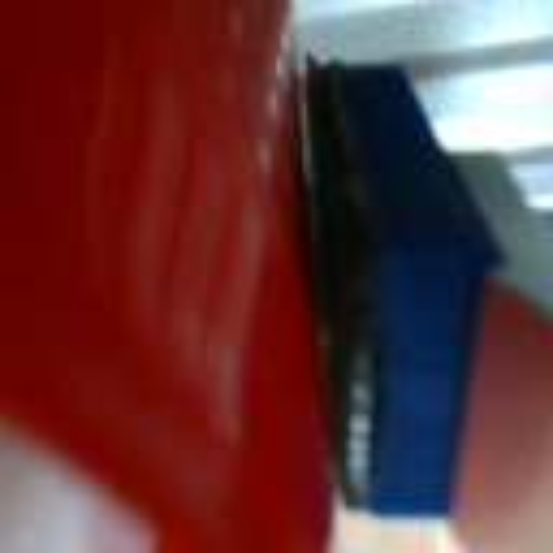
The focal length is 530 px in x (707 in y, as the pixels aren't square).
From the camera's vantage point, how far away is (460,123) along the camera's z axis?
224 millimetres

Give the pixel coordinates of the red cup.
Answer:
(153, 261)

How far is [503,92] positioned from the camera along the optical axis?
0.22 meters

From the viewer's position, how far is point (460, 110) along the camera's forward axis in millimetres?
221
